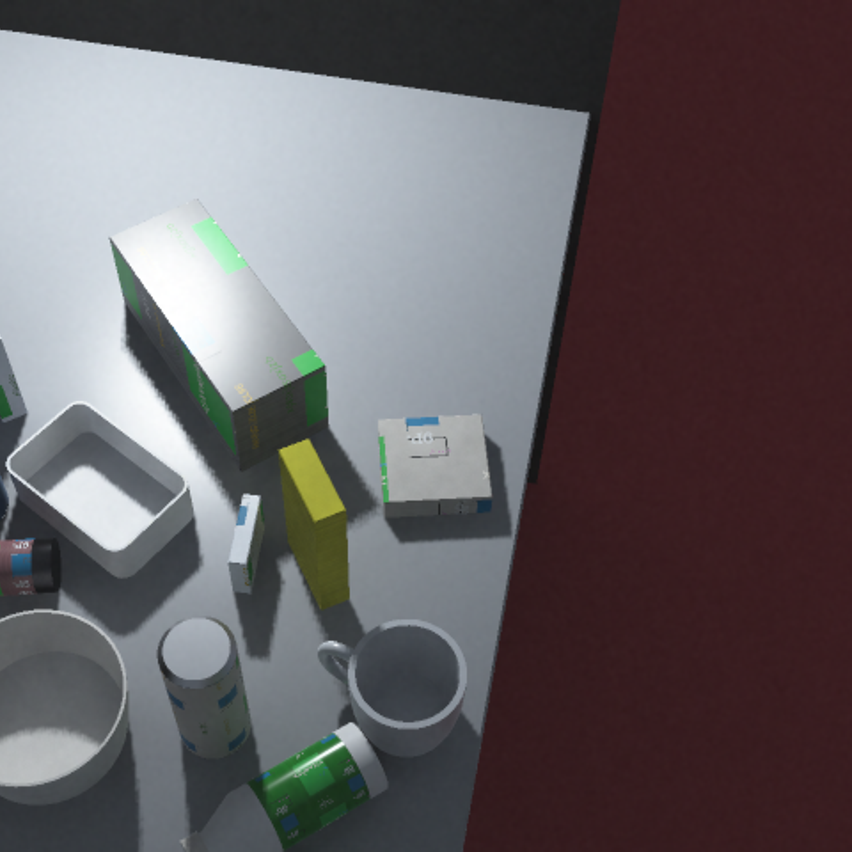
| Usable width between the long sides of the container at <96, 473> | 82 millimetres |
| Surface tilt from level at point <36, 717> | 0 degrees |
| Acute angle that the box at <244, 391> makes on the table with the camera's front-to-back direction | 36 degrees |
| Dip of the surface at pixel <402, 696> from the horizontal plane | 0 degrees |
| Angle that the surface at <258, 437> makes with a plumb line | 0 degrees |
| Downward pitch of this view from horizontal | 56 degrees |
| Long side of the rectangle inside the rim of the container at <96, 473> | 128 millimetres |
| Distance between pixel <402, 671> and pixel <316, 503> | 160 millimetres |
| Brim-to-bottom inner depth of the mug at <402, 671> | 67 millimetres |
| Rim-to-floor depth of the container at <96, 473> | 41 millimetres |
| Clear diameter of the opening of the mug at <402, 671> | 74 millimetres |
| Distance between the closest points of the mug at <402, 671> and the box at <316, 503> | 50 millimetres |
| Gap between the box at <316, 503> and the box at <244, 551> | 21 millimetres |
